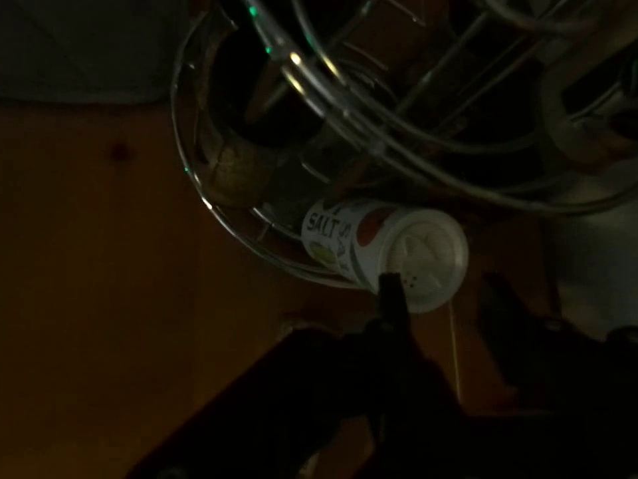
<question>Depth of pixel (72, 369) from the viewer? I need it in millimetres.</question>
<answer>230 millimetres</answer>
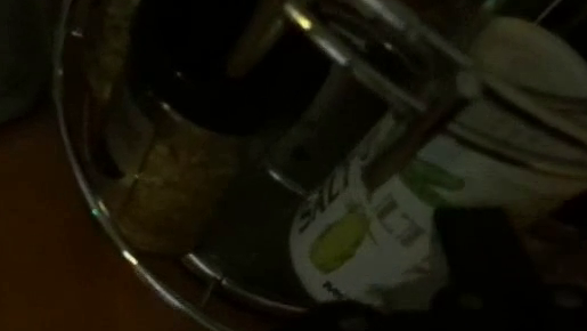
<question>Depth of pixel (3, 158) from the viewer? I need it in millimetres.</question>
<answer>268 millimetres</answer>
